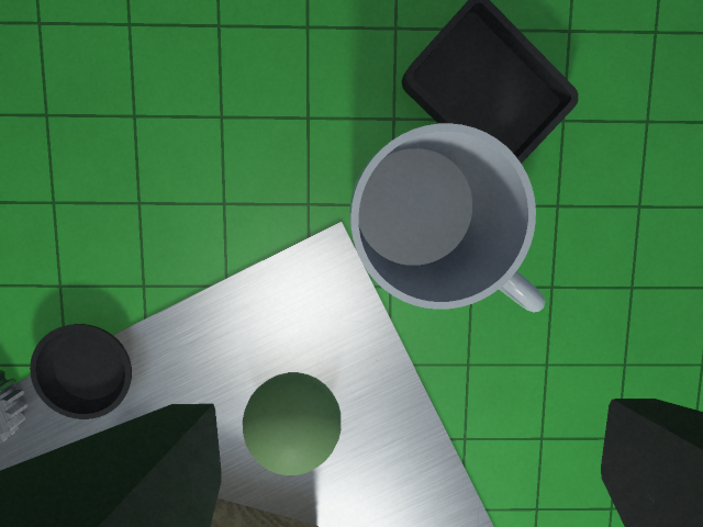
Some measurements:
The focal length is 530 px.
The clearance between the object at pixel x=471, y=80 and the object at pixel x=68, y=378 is 219 millimeters.
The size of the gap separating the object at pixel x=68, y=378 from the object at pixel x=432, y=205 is 150 millimeters.
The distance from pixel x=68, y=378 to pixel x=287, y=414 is 144 millimeters.
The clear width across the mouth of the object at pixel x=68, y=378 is 51 millimeters.
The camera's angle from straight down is 9 degrees.
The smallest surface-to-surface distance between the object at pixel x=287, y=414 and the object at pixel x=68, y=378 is 71 millimeters.
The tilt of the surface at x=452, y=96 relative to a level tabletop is 0 degrees.
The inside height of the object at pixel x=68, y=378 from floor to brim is 10 millimeters.
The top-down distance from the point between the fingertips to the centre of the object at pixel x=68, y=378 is 176 millimeters.
